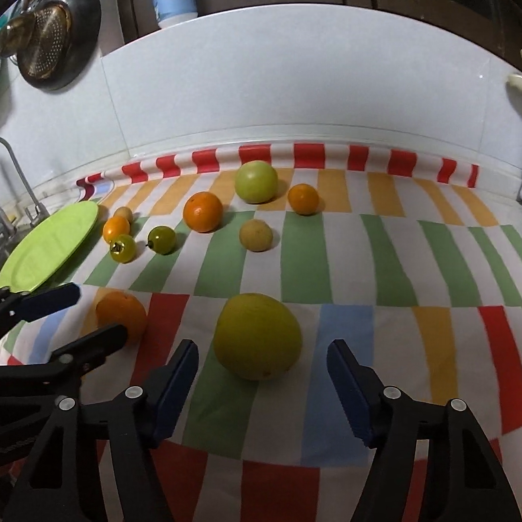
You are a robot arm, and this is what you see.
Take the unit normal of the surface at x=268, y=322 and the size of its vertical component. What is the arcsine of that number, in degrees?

71 deg

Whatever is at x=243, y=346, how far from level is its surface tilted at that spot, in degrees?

36 deg

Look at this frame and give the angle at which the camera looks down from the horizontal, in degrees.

45 deg

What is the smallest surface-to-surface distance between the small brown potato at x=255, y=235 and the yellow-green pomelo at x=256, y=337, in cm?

8 cm

